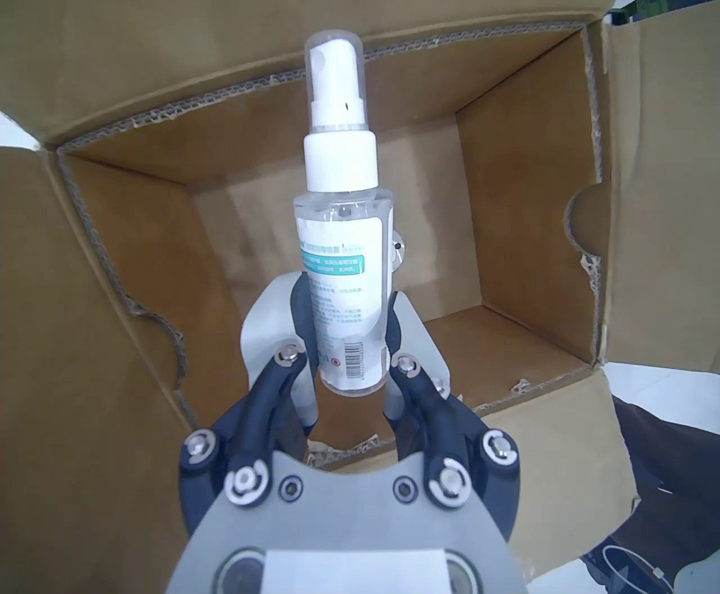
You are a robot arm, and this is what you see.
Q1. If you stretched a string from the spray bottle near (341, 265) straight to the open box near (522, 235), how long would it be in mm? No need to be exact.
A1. 228

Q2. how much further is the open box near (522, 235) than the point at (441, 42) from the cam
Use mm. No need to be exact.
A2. 128

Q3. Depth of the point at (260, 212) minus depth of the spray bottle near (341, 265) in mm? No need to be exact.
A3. 174

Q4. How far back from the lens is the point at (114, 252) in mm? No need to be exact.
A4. 145

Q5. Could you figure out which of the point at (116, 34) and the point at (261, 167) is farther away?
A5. point at (261, 167)

